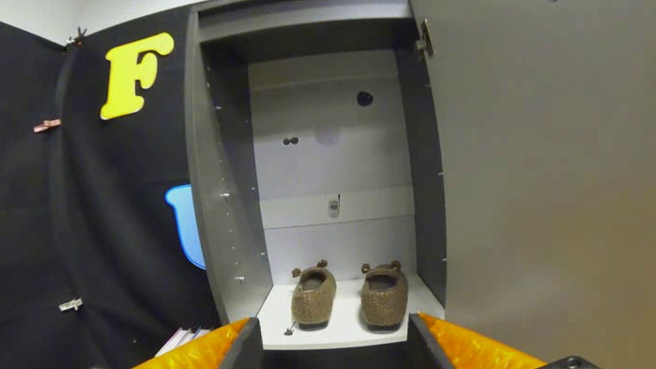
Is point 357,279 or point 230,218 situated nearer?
point 230,218

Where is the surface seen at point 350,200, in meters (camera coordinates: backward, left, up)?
(-0.665, -0.049, -0.040)

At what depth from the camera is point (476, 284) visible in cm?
31.6

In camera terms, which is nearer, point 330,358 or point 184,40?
point 330,358

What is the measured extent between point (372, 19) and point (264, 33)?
15.7 cm

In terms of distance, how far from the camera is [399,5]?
0.37 meters

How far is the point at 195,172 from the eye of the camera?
36.3 centimetres

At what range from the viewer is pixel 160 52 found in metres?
0.74

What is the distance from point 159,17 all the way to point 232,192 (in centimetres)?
78.8

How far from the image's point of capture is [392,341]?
395 mm

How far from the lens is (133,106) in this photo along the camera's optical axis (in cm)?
73.6

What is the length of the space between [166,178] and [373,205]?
54.3cm

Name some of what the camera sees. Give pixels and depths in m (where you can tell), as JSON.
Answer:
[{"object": "shoe cabinet", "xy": [328, 123], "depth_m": 0.648}, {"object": "white bottom shelf", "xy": [337, 334], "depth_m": 0.422}, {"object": "cabinet door", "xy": [572, 151]}]

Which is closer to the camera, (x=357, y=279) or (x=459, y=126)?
(x=459, y=126)

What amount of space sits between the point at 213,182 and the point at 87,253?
675mm

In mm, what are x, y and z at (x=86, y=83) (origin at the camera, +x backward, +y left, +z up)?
(-715, 783, 382)

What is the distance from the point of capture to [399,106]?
636 millimetres

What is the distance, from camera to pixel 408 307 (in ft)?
1.59
